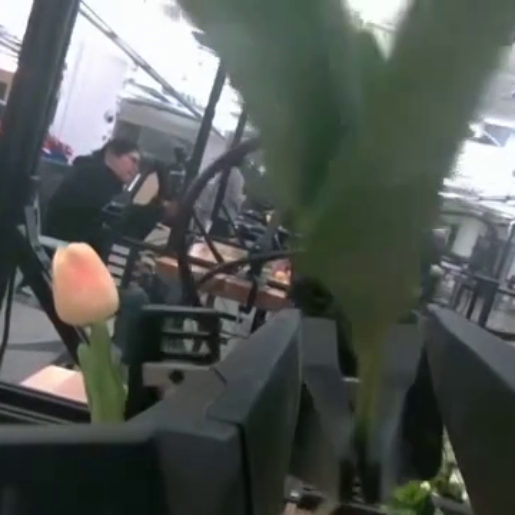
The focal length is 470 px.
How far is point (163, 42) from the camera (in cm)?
379.5
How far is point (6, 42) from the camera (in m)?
3.803
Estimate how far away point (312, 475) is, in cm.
15.0
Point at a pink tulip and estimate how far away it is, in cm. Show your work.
Pixel: (86, 298)
Opposite edges: (72, 243), (92, 322)
Apparent span = √((92 − 72)² + (322 − 243)²) = 81 px
True span ≈ 4.4 cm
Depth = focal length × true span ÷ apparent span = 470 × 4.4 ÷ 81 = 25.5 cm
